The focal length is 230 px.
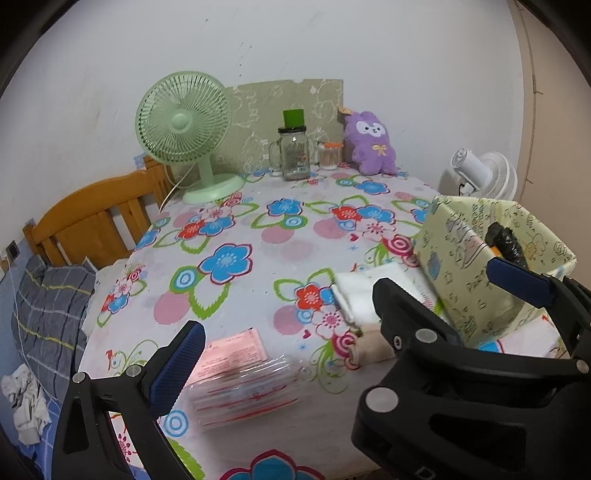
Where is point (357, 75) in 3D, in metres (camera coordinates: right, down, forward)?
(0.182, -0.566, 0.519)

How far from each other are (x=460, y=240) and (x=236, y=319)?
0.821ft

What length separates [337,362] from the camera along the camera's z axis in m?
0.19

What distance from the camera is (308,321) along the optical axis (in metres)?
0.23

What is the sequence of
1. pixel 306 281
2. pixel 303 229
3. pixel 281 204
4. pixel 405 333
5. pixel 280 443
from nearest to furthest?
pixel 405 333 → pixel 280 443 → pixel 306 281 → pixel 303 229 → pixel 281 204

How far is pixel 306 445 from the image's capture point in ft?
0.44

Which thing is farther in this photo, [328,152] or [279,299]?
[328,152]

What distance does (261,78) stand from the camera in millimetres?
496

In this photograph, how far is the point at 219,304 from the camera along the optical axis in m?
0.26

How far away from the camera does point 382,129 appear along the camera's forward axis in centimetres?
56.2

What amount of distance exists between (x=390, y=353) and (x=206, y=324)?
19.6 cm

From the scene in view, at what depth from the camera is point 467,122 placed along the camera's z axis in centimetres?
62.4

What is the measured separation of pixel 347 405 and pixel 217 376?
12.0 cm

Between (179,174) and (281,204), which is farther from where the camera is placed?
(179,174)

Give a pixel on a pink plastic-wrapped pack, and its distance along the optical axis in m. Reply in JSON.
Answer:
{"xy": [244, 384], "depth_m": 0.179}

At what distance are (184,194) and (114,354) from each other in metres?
0.46

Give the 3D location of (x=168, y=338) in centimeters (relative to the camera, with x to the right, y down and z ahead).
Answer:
(-14.9, 9.2, 21.9)

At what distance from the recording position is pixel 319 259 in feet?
1.02
